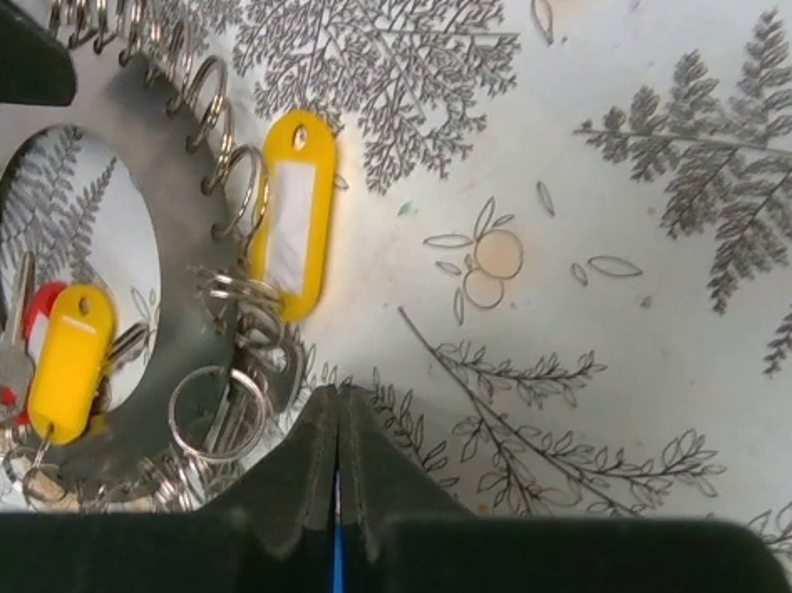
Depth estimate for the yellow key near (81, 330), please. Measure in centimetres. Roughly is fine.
Looks like 19 cm.

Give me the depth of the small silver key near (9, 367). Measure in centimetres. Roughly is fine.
It's 21 cm away.

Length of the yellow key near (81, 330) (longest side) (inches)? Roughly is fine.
My estimate is 2 in.

